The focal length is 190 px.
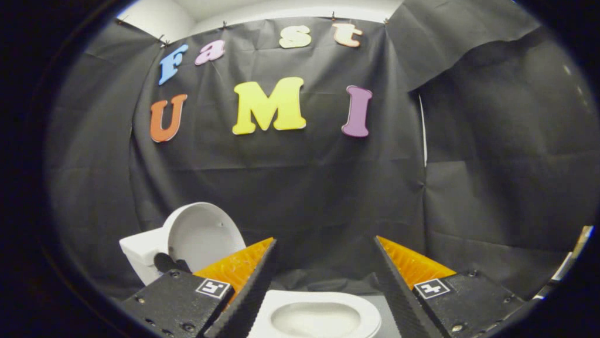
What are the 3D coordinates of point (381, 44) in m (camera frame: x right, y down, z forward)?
(0.460, -0.890, 0.831)

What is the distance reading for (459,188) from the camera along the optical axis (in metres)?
0.579

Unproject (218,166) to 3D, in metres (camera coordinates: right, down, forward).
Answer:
(-0.450, -0.015, 0.967)

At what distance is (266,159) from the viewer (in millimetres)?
963

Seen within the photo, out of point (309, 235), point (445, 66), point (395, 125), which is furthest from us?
point (309, 235)

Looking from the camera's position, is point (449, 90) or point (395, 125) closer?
point (449, 90)

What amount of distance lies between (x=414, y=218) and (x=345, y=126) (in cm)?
67.6

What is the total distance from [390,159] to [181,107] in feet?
4.141

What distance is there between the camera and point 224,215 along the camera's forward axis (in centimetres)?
53.0

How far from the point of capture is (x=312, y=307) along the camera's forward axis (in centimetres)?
42.8

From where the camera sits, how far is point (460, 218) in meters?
0.557

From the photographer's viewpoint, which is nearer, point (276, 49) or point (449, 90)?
point (449, 90)

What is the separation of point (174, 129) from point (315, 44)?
1.029 meters

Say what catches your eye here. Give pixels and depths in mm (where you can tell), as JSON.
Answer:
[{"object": "bowl", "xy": [323, 320]}, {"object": "white tank", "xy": [140, 252]}, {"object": "lid", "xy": [203, 235]}, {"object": "black cloth wall", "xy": [311, 188], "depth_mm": 988}]

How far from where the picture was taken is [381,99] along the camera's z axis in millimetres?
893

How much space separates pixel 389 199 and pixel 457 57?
0.898m

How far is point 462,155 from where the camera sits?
556 mm

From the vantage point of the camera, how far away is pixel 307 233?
1.021 m
